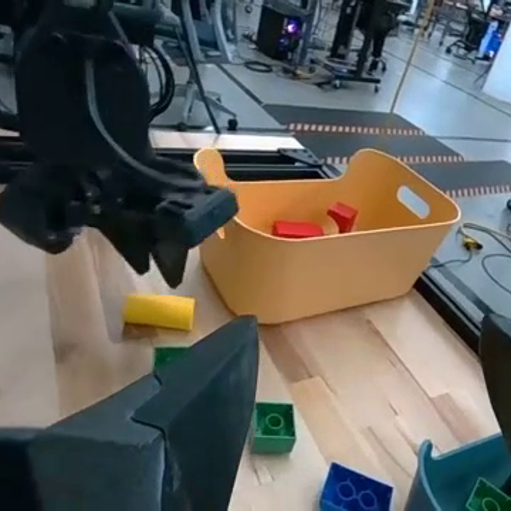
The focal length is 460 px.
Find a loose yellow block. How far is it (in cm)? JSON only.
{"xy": [159, 311], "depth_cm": 41.1}
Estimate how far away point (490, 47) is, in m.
5.55
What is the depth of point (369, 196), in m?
0.61
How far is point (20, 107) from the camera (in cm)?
21.8
